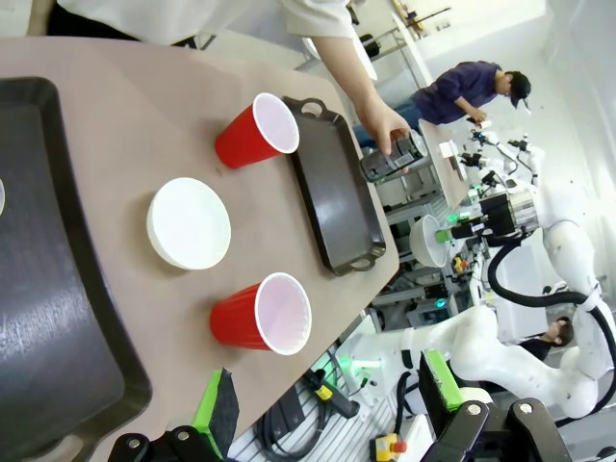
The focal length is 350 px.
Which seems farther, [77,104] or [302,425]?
[302,425]

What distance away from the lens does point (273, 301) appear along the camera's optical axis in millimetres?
444

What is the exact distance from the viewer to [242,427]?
0.424 m

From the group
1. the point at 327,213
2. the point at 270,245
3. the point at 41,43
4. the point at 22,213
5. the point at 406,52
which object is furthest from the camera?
the point at 406,52

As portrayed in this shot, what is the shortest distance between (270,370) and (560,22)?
4215 mm

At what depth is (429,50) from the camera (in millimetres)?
3027

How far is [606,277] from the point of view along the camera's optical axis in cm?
298.5

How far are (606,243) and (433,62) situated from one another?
2.850m

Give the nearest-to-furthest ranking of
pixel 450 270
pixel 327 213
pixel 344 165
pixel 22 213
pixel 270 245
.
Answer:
pixel 22 213
pixel 270 245
pixel 327 213
pixel 344 165
pixel 450 270

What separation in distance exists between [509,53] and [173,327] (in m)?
4.082

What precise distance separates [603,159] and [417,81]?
7.402ft

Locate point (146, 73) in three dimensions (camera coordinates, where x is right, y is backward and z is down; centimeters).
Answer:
(-23.7, -43.9, -24.0)

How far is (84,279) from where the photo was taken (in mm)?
309

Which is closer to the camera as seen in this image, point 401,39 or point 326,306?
point 326,306

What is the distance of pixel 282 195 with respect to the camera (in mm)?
634

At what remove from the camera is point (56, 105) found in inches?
11.60

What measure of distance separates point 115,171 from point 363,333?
796 mm

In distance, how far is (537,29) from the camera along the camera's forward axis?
256.5 cm

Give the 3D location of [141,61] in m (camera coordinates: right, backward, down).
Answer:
(-0.247, -0.432, -0.260)

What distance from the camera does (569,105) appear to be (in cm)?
296.6

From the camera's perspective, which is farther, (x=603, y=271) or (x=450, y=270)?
(x=603, y=271)

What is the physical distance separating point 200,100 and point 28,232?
34.6 cm

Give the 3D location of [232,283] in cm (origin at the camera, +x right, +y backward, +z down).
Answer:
(-10.7, -48.6, 6.7)
